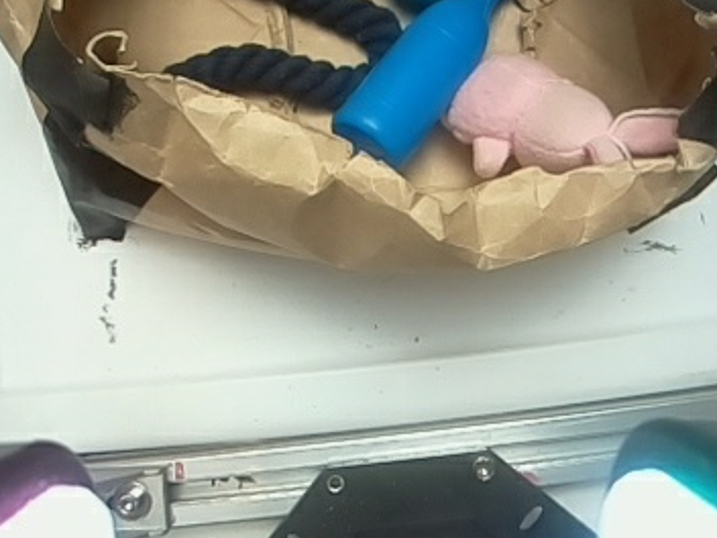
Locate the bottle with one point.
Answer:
(424,72)

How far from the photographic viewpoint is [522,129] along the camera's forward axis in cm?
26.2

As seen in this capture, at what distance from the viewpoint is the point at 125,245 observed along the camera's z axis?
0.307 m

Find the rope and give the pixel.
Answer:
(322, 1)

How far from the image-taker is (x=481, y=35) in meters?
0.281

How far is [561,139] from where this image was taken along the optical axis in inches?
10.01
